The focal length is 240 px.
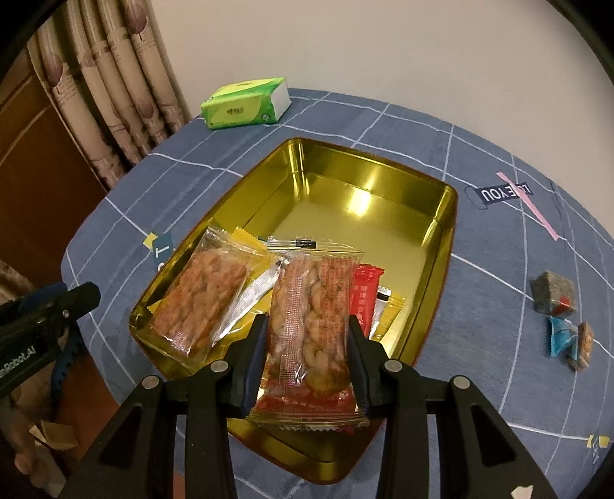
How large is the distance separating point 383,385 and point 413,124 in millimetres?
387

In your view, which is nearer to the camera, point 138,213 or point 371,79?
point 138,213

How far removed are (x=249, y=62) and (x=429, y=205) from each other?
551 millimetres

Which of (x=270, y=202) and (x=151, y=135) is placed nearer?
(x=270, y=202)

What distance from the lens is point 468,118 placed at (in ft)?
0.947

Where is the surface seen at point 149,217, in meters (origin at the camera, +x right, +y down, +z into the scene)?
(-0.205, -0.056, 0.259)

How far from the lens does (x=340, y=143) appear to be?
28.9 cm

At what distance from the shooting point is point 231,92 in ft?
1.016

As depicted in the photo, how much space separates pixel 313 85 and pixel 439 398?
0.549 meters

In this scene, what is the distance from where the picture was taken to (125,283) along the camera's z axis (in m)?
0.208

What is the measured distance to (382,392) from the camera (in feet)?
0.220

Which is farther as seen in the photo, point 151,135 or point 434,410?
point 151,135

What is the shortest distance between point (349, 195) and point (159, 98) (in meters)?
0.821

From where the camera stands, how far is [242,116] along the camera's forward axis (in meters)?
0.332

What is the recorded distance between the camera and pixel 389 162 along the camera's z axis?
0.192m

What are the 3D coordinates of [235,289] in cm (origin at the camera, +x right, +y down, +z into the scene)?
(-4.4, 1.8, 14.4)

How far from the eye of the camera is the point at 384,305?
0.153 m

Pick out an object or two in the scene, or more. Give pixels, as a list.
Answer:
- gold tin (446,230)
- clear snack packet (307,306)
